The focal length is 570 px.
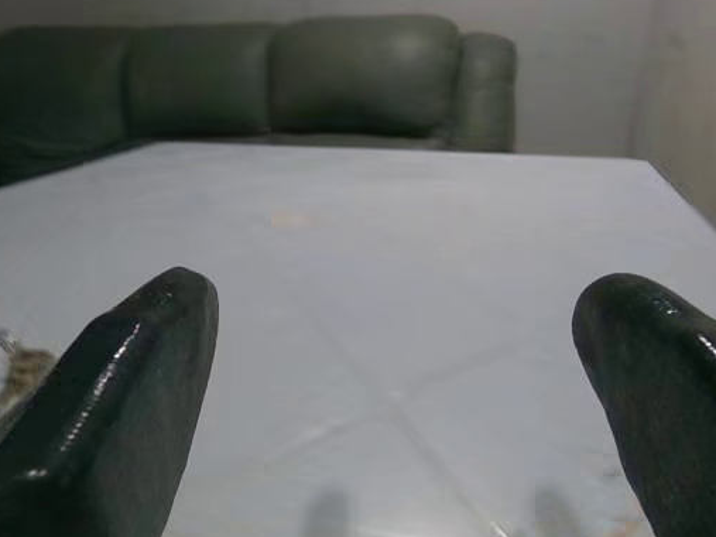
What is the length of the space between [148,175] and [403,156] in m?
0.352

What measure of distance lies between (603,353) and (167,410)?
6.9cm

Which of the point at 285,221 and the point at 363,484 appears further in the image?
the point at 285,221

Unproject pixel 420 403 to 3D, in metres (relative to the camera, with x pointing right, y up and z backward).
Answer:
(0.028, -0.061, -0.256)

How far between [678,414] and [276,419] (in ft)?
0.646

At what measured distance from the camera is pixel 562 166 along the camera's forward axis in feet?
2.445

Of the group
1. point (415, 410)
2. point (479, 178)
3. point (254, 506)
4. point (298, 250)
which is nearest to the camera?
point (254, 506)

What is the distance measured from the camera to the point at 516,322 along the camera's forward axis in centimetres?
32.8

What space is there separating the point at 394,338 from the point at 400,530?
0.435 feet

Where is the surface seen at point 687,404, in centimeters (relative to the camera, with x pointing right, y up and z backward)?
(4.2, -1.7, -7.1)

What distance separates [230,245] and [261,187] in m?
0.232

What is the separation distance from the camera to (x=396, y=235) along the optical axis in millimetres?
486

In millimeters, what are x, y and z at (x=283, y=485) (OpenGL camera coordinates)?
(-28, -81, -211)

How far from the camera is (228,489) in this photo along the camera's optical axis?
0.210m

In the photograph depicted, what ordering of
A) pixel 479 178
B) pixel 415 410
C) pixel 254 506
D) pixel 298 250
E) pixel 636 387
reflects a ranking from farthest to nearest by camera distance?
pixel 479 178, pixel 298 250, pixel 415 410, pixel 254 506, pixel 636 387

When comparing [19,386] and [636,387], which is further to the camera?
[19,386]

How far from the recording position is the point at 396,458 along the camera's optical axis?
22.3 cm

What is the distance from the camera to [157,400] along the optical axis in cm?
7.2

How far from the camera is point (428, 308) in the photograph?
1.146ft

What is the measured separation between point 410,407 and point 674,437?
0.185m

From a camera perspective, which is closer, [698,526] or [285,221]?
[698,526]

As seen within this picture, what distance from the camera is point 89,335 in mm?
71

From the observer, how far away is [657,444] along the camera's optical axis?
78mm
